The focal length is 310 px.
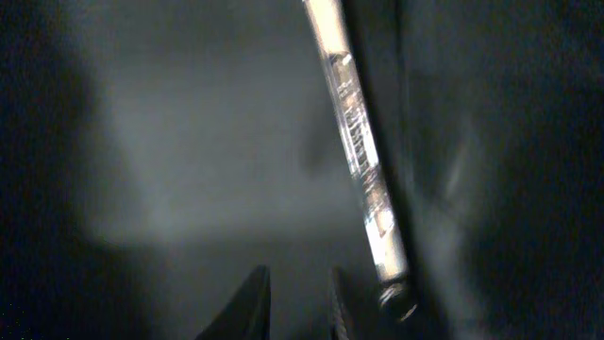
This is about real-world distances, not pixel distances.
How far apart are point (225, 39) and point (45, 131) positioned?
0.078 metres

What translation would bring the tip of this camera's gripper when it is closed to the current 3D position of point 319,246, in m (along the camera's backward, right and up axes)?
(-0.039, 0.009, 0.001)

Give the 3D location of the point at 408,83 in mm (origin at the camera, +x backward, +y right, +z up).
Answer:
(-114, 41, 32)

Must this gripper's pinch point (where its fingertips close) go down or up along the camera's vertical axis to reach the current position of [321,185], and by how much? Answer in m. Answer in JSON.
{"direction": "up", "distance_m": 0.028}

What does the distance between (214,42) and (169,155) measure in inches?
1.83

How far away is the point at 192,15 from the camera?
0.345 feet

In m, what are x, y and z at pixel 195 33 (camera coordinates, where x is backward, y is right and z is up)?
(-0.107, -0.036, 0.047)

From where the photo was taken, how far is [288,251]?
0.441 feet

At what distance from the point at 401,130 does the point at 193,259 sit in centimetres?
10.3

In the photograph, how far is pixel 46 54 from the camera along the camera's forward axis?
0.108 meters

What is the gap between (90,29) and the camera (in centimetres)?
10.6

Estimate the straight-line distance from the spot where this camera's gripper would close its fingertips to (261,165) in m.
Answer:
0.048

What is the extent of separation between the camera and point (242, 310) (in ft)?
0.215

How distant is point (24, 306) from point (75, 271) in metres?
0.031

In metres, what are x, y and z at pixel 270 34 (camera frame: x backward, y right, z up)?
(-0.107, -0.010, 0.047)

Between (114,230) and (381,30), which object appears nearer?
(381,30)

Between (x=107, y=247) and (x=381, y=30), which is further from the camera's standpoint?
(x=107, y=247)

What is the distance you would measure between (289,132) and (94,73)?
2.90 inches

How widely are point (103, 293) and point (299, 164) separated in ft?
0.355

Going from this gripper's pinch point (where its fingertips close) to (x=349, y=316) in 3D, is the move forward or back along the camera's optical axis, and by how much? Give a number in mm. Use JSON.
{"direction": "back", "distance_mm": 32}

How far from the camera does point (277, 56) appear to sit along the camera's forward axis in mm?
109

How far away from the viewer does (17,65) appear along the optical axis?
0.108 metres

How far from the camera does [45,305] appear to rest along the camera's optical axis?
139mm

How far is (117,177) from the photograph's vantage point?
12.2 centimetres

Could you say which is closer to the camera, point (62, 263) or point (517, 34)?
point (517, 34)
